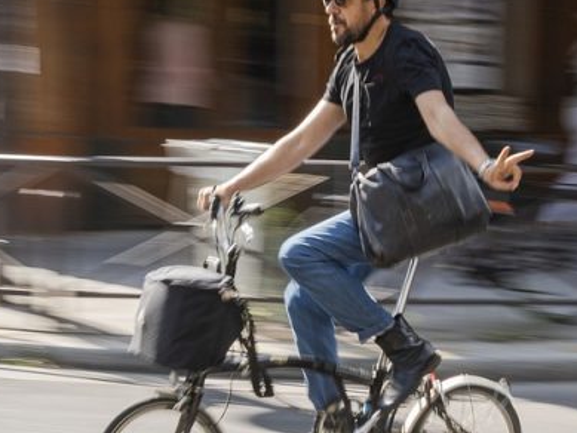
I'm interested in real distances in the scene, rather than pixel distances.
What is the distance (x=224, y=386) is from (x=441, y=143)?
120 centimetres

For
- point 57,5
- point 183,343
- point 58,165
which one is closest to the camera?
point 183,343

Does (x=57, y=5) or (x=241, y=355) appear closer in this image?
(x=241, y=355)

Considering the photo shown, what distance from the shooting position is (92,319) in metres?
9.36

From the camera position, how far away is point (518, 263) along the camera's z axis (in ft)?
30.9

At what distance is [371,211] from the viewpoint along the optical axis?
5550 mm

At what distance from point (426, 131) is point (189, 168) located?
148 inches

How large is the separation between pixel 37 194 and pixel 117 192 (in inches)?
17.3

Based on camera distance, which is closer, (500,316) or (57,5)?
(500,316)

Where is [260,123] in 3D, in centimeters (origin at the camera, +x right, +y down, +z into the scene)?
(-22, -72, 1385)

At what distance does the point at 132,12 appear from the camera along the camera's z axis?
1349cm

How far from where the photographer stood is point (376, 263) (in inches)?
221

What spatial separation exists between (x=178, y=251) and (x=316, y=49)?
4.35 metres

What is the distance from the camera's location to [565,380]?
8372 mm

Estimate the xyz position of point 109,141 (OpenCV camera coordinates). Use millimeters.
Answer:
(-1333, -558, 13426)

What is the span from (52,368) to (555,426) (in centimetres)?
245

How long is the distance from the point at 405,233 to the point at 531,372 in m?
3.04

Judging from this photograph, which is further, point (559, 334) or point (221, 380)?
point (559, 334)

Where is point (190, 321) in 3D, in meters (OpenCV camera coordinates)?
(-0.29, 0.31, 5.32)

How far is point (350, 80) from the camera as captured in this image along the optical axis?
5.72 meters

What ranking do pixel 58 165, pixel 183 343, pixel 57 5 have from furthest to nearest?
pixel 57 5 > pixel 58 165 > pixel 183 343

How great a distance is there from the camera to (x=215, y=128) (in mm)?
13680

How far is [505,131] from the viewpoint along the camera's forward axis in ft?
46.4
